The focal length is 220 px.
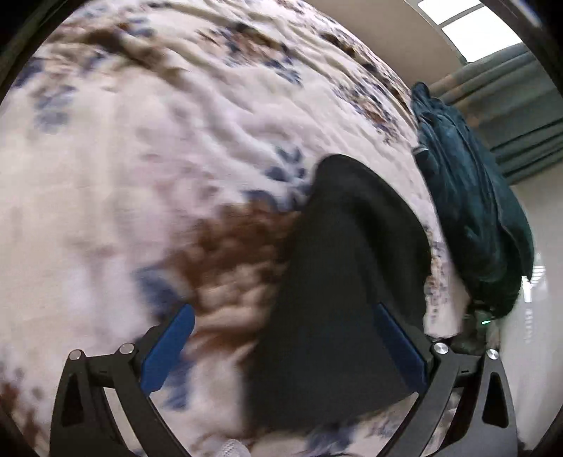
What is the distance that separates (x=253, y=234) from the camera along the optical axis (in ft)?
0.56

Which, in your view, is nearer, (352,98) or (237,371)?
(237,371)

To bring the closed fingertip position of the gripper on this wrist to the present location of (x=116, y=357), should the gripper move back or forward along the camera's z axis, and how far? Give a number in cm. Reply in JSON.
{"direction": "back", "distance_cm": 7.6}

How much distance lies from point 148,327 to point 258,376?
0.279 feet

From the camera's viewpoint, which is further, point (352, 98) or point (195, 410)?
point (352, 98)

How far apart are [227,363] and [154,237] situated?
3.97 inches

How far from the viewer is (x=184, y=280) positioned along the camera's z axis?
13.3 cm

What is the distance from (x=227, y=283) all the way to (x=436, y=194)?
1.810 ft

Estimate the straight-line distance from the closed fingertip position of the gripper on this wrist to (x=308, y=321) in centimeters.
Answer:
4.6

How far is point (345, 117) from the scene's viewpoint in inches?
11.51

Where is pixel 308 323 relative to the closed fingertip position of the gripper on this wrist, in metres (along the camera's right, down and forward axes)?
(0.020, 0.031, 0.029)

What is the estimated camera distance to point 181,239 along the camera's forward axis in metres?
0.14

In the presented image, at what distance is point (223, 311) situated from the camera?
14.2cm

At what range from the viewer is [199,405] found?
109 mm

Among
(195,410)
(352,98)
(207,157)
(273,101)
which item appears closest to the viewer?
(195,410)

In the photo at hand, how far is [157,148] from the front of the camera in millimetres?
140

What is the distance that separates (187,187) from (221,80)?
0.495 ft

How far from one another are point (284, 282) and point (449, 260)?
52.0 cm

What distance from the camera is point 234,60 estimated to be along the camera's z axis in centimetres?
20.9

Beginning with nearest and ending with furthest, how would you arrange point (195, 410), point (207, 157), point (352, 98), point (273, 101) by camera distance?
point (195, 410) < point (207, 157) < point (273, 101) < point (352, 98)

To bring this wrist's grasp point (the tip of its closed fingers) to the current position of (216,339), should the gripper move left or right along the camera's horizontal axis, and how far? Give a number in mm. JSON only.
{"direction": "left", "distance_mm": 46}

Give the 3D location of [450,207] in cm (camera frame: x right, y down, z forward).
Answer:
(43.3, -8.4, 43.4)

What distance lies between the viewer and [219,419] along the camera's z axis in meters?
0.11

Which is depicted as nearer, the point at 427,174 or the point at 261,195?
the point at 261,195

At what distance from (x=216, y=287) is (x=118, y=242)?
0.08m

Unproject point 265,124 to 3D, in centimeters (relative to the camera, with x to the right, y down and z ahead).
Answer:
(-2.0, -12.3, 20.9)

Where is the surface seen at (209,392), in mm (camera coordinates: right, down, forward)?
(-52, 107, 117)
